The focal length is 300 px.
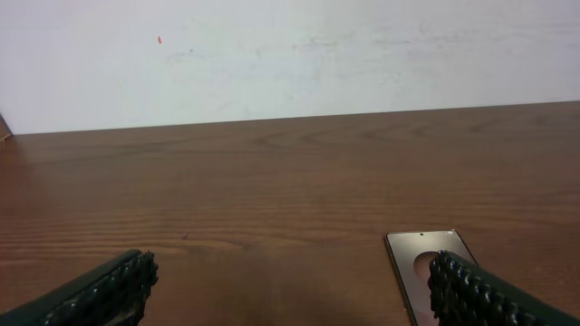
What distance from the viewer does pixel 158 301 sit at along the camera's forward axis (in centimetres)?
27.1

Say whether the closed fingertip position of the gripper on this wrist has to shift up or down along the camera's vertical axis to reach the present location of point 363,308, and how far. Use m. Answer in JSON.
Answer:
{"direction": "down", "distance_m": 0.093}

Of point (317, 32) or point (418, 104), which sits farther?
point (418, 104)

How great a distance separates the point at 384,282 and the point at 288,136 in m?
0.330

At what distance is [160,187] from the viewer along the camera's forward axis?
1.395 feet

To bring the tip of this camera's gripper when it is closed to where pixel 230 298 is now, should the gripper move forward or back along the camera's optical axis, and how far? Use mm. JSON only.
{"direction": "forward", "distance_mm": 175}

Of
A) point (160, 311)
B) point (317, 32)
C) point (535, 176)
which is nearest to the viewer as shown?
point (160, 311)

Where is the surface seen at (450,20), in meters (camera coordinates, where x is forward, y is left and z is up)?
(0.537, -0.292, 0.263)

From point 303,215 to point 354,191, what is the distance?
84 mm

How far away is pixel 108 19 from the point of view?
51.2 cm

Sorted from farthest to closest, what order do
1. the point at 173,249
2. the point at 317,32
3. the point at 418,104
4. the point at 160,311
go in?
the point at 418,104 → the point at 317,32 → the point at 173,249 → the point at 160,311

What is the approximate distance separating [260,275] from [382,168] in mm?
247

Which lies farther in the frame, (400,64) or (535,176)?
(400,64)

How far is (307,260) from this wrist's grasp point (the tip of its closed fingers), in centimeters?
21.9

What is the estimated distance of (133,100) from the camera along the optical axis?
588 mm

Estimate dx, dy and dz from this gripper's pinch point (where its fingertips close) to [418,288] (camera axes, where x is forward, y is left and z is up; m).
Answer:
(0.169, -0.115, -0.079)

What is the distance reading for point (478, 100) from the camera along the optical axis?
24.36 inches

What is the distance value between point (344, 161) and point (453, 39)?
1.100 feet

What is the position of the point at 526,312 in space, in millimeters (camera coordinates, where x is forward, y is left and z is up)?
(61, -50, -32)

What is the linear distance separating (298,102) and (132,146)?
0.329 metres

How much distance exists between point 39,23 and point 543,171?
0.841 metres

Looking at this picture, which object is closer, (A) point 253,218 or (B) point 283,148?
(A) point 253,218

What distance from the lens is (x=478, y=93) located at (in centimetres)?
61.2

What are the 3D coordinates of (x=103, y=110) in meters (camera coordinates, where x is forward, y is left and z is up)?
(0.593, 0.383, 0.108)

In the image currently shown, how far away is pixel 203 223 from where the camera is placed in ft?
1.172

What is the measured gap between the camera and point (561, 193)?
37.3 cm

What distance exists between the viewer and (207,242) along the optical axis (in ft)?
1.085
